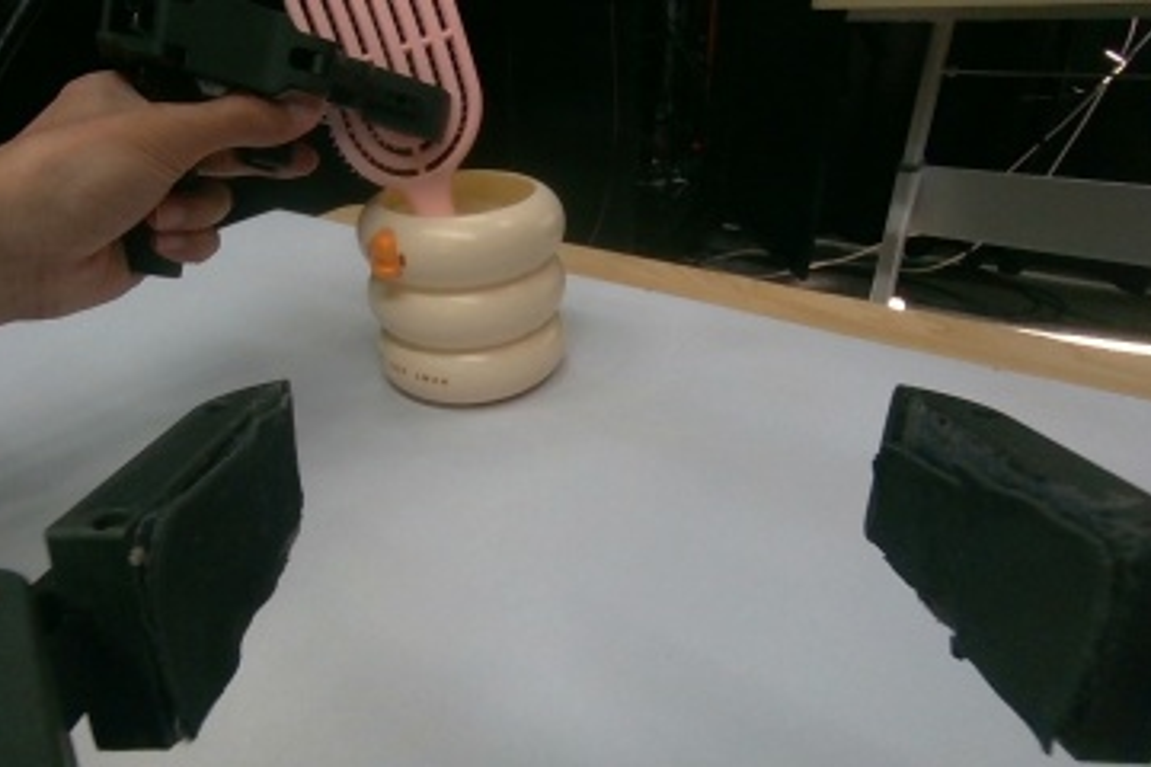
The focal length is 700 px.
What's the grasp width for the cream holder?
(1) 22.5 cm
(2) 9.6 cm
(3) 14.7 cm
2
